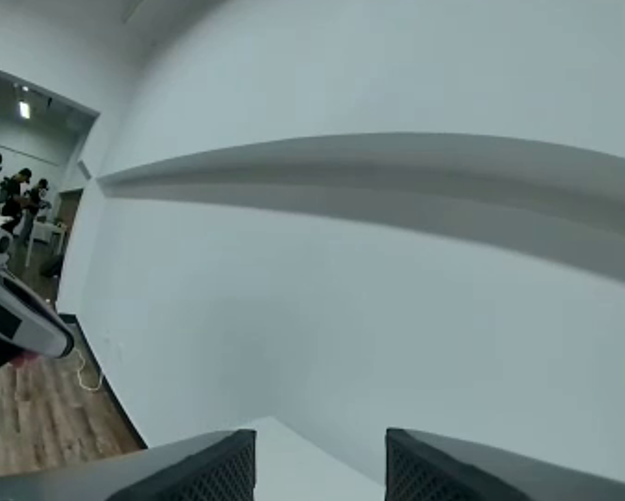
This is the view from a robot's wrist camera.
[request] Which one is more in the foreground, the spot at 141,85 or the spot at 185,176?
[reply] spot at 185,176
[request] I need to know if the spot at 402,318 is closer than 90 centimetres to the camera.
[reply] yep
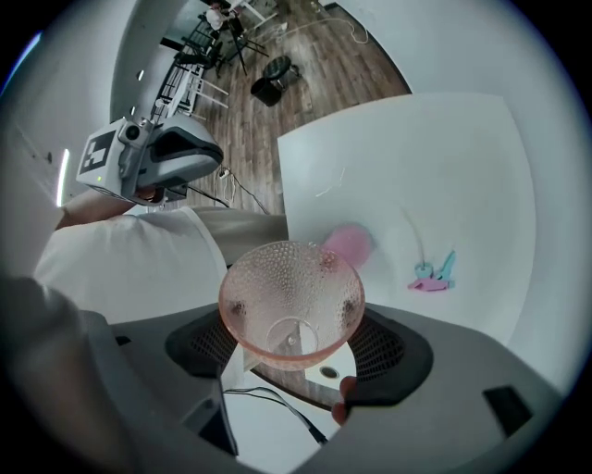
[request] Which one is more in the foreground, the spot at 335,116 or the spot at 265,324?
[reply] spot at 265,324
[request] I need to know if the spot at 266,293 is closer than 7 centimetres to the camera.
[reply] nope
